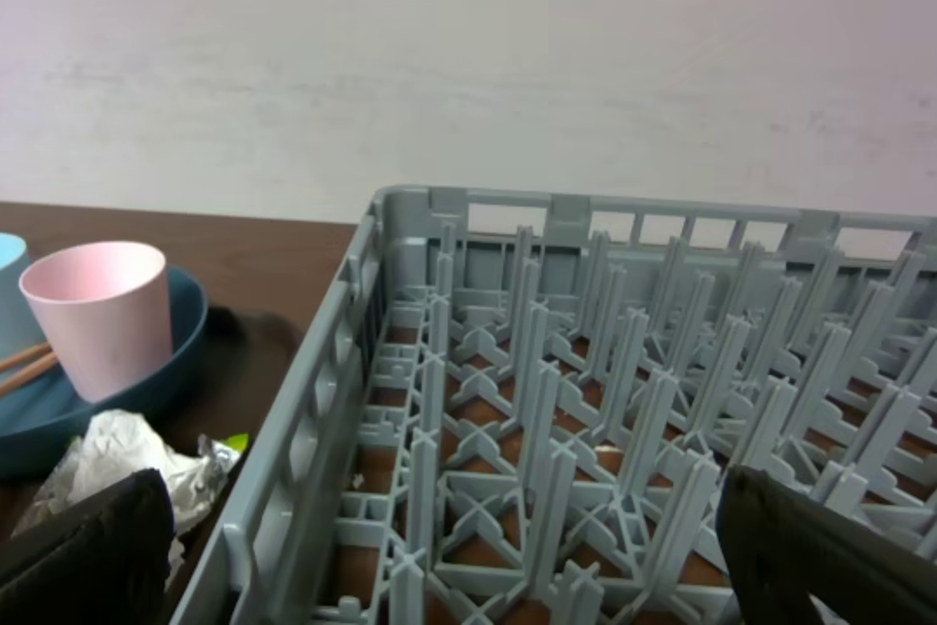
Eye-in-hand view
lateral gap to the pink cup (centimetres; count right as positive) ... -17.3
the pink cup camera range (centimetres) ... 30.4
